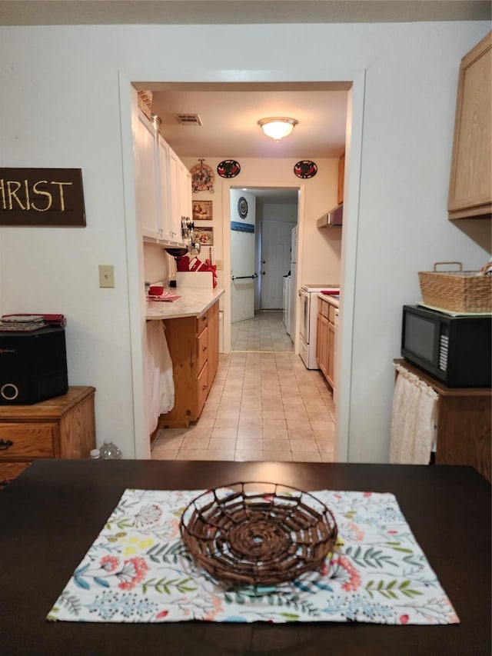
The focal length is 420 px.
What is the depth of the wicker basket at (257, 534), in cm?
74.5
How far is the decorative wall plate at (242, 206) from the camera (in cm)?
740.2
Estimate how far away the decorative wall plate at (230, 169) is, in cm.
486.7
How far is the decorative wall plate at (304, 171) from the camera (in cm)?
486.7
